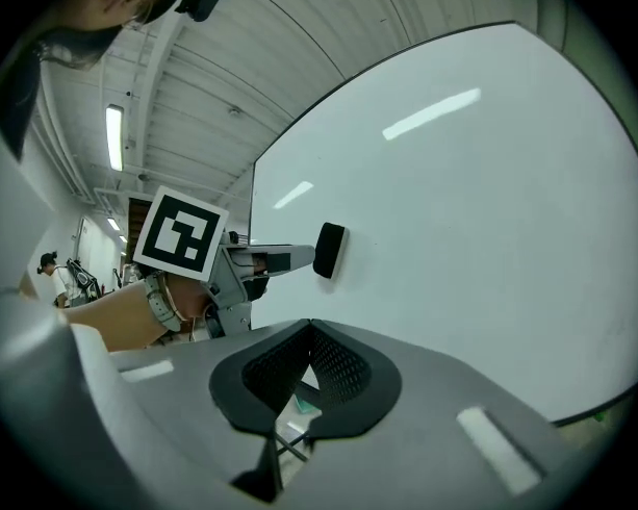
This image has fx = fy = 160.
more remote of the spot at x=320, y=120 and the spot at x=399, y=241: The spot at x=320, y=120
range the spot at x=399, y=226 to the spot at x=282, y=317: 38.9 centimetres
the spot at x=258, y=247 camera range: 14.9 centimetres
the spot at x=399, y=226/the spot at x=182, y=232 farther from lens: The spot at x=399, y=226
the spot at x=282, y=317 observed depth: 44.2 centimetres
